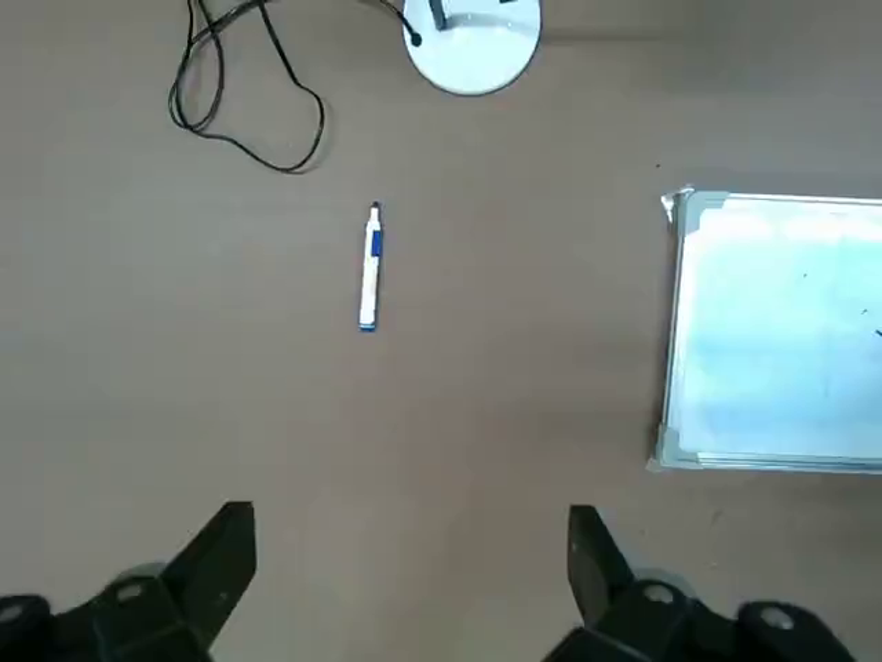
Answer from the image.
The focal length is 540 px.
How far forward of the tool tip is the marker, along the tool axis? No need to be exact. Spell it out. Forty-two centimetres
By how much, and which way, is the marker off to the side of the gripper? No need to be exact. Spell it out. Left by seven centimetres
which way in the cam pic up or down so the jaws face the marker Up
